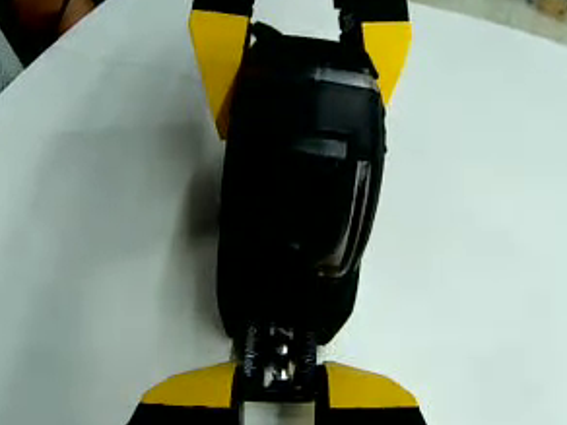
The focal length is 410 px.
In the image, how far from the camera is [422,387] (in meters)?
0.137

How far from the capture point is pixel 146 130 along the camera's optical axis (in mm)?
223

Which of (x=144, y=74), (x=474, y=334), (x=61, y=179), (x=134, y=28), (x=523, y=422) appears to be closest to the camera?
(x=523, y=422)

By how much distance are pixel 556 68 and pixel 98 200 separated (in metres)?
0.463

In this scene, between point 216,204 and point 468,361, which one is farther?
point 216,204

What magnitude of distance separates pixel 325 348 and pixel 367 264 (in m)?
0.043

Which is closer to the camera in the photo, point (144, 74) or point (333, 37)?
point (144, 74)

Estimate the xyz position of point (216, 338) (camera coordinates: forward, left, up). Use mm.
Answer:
(142, 24, -46)

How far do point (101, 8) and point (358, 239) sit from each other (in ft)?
1.234

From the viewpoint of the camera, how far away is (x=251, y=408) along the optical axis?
0.409 ft

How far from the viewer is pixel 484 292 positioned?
6.58 inches

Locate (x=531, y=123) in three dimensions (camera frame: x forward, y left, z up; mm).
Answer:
(272, -192, 64)

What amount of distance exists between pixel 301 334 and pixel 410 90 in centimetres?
21.4

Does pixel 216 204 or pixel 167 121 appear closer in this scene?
pixel 216 204

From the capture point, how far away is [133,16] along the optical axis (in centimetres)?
33.9

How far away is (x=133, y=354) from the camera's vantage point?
13.3 centimetres

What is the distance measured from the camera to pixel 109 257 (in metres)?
0.159

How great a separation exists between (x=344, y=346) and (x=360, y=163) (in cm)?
7.3

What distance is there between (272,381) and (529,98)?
12.59 inches

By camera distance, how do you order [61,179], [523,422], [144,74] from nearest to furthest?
1. [523,422]
2. [61,179]
3. [144,74]

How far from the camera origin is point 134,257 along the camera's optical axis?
0.530ft

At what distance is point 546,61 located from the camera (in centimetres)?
38.2

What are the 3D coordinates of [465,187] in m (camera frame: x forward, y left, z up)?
(0.212, -0.100, 0.012)
